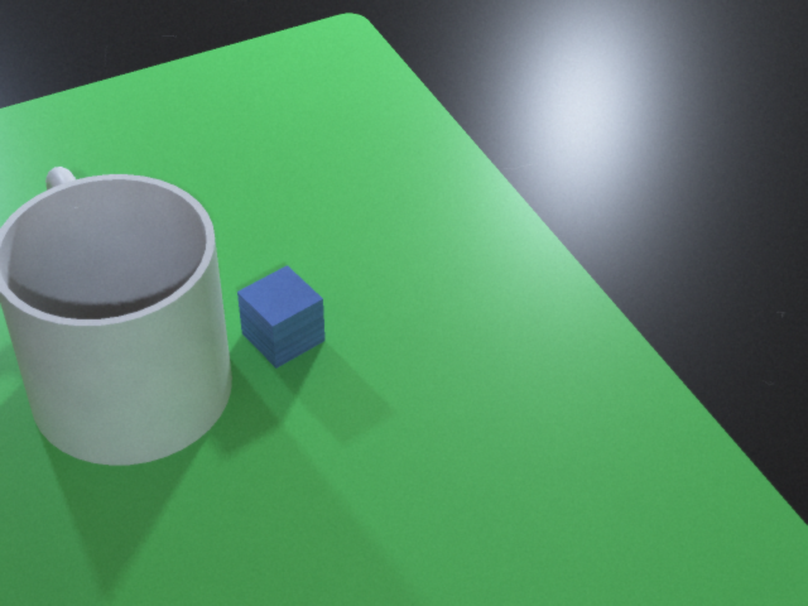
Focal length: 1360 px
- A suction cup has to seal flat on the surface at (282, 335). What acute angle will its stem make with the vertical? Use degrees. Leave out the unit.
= 90
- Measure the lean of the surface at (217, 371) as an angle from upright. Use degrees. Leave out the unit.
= 0
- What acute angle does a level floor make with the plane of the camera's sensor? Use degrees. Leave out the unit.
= 45
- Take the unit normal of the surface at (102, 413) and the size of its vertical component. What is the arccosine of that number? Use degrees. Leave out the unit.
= 90
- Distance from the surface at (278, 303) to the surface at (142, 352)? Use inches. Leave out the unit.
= 3.1
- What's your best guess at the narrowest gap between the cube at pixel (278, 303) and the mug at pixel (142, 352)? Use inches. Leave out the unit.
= 0.4
